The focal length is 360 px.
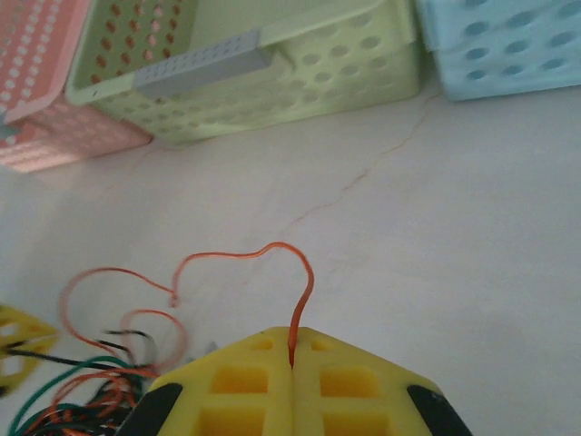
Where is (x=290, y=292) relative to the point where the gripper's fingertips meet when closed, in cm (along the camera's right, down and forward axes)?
(0.0, 0.8, 10.8)

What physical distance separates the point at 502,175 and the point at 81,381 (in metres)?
0.30

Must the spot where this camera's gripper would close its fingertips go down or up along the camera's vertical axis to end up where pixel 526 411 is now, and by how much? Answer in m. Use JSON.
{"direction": "down", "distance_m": 0.043}

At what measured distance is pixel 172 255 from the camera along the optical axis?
0.25m

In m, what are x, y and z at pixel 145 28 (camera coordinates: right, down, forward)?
(-0.110, -0.146, 0.273)

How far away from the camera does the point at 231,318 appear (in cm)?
21.4

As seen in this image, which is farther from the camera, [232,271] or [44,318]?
[44,318]

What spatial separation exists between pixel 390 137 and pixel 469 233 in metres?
0.07

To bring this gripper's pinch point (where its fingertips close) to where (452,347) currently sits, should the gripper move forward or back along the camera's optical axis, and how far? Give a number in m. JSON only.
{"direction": "forward", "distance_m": 0.064}

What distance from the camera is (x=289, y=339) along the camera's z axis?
0.269ft

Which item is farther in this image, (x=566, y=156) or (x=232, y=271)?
(x=232, y=271)

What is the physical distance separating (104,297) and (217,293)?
4.23 inches

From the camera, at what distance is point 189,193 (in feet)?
0.86

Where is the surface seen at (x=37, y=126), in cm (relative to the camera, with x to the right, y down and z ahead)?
(-18.9, -6.9, 26.6)

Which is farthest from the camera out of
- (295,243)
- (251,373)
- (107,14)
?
(107,14)

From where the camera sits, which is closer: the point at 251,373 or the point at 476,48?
the point at 251,373

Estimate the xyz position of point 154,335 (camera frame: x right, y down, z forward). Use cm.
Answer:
(-9.0, 7.9, 23.7)

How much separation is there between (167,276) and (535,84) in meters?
0.24

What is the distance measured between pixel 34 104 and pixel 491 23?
0.27m

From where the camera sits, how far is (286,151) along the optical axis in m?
0.23

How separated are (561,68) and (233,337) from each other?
0.686ft

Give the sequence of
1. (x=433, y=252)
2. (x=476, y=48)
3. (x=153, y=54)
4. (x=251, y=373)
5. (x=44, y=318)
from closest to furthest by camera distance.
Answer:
(x=251, y=373) → (x=476, y=48) → (x=433, y=252) → (x=153, y=54) → (x=44, y=318)

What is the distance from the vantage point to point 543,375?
5.54 inches

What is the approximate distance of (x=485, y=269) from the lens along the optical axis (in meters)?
0.16

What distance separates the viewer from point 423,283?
0.562 ft

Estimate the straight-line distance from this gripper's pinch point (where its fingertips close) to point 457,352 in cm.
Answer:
9.9

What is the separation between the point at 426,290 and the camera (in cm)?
17.0
